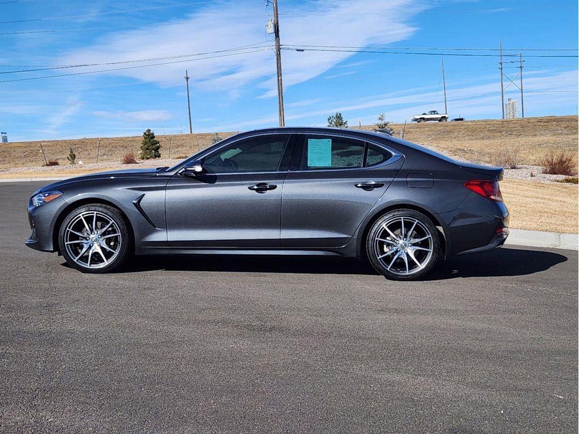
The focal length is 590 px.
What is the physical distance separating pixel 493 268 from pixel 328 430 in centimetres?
474

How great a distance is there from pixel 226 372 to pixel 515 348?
2.08 m

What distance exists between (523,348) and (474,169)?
8.78 ft

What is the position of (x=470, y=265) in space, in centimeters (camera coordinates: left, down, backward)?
(-225, 60, -739)

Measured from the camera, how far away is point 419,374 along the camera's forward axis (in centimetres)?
371

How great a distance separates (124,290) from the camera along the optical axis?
577 centimetres

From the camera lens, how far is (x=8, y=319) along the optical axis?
15.6 feet

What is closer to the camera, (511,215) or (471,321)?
(471,321)

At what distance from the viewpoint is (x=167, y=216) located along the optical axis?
6.46 m

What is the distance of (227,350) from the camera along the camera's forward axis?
4098 millimetres

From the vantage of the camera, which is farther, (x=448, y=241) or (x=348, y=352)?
(x=448, y=241)

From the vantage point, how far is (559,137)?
56.2 m

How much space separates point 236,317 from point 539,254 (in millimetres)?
5044

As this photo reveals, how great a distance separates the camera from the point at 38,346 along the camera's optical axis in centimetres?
411

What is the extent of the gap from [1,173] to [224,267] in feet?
108

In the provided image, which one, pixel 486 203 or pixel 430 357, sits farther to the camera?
pixel 486 203

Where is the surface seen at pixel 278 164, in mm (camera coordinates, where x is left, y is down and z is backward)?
(122, -584, -6562)

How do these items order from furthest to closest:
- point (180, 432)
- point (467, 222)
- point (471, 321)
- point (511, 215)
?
1. point (511, 215)
2. point (467, 222)
3. point (471, 321)
4. point (180, 432)

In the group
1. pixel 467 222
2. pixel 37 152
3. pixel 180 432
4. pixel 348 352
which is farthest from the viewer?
pixel 37 152

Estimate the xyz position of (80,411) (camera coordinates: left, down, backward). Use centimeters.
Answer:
(110, 102, -312)

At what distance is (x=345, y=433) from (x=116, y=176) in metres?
4.60

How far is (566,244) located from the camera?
8.87 m

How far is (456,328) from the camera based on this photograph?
469 centimetres
